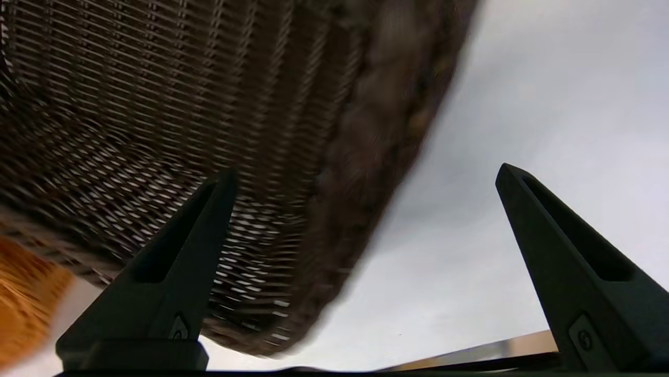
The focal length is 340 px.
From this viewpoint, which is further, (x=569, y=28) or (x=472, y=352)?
(x=472, y=352)

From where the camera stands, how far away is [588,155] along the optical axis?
0.343m

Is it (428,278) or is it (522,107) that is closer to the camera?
(522,107)

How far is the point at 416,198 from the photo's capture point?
1.286 feet

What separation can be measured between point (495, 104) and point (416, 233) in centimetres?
16.6

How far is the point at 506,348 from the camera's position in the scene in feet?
1.432

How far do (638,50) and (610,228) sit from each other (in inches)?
7.01

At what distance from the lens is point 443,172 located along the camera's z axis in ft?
1.233

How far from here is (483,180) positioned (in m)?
0.371

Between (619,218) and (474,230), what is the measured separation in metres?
0.146

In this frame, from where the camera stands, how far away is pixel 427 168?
1.239ft

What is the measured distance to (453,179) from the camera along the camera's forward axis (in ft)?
1.236

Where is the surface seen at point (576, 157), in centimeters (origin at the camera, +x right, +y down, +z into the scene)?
(24.9, -3.2, 34.6)

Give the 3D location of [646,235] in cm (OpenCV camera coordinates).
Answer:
(33.2, 5.0, 35.7)

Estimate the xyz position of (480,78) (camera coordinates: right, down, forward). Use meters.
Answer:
(0.145, -0.110, 0.337)

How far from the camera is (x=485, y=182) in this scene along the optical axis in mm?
371

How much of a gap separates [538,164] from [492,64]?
0.381 ft

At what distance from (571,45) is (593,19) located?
25mm

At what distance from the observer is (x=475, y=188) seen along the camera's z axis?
1.231 ft

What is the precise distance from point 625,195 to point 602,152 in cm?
5.4

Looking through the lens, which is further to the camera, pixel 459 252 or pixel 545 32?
pixel 459 252
